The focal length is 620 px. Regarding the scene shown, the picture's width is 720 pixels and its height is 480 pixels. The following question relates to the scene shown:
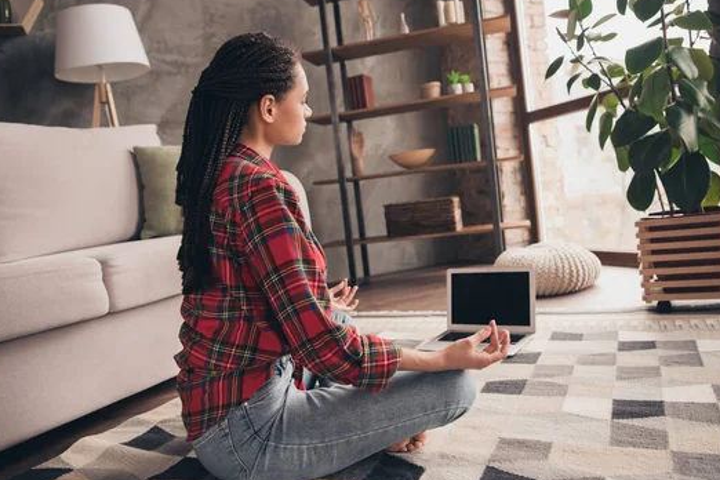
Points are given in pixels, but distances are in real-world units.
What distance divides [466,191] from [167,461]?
3.12 m

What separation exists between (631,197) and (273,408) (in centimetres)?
161

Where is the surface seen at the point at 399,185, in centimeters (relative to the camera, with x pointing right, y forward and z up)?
(27, 417, 37)

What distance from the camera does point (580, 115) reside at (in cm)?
347

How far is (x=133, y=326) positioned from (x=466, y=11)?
3014 millimetres

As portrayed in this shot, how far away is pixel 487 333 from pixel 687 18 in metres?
1.57

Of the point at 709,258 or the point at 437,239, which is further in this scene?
the point at 437,239

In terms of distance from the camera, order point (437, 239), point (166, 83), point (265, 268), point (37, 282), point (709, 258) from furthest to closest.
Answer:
point (437, 239) > point (166, 83) > point (709, 258) > point (37, 282) > point (265, 268)

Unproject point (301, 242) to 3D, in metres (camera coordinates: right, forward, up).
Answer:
(-0.09, 0.94, 0.00)

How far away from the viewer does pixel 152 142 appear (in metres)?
2.69

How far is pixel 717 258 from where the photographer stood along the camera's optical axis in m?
2.00

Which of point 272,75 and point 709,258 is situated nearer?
point 272,75

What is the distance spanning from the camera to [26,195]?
2.02 m

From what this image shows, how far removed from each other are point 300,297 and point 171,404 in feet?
3.30

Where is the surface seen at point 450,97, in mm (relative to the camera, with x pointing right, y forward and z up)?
(497, 3369, 784)

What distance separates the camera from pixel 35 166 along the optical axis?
2.07m

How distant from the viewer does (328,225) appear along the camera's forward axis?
400cm

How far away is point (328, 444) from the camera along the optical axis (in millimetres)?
1064

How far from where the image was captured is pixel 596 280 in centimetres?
285

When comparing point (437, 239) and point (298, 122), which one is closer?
point (298, 122)

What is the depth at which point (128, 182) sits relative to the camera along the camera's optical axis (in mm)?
2423

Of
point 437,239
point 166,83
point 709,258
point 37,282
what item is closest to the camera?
point 37,282

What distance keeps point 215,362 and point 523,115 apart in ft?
10.7
